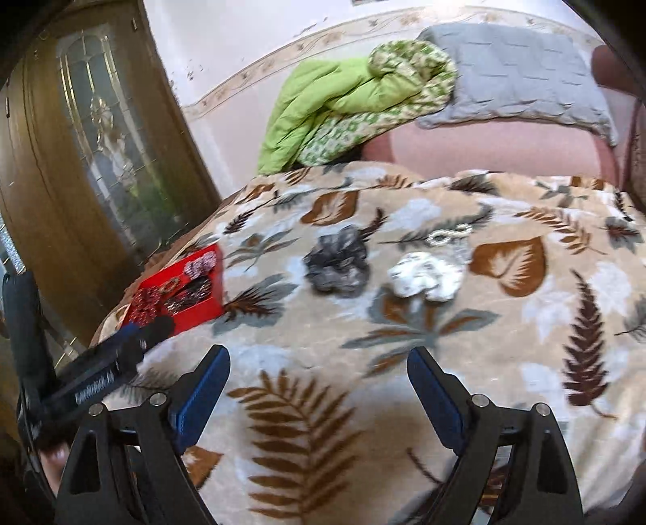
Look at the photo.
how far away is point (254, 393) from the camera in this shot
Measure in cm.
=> 23.4 centimetres
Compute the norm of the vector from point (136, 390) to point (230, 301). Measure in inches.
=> 9.0 inches
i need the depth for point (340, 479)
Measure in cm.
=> 14.8 centimetres
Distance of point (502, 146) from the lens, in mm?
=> 414 millimetres
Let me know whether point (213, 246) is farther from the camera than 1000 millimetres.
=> no
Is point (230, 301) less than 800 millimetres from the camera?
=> yes
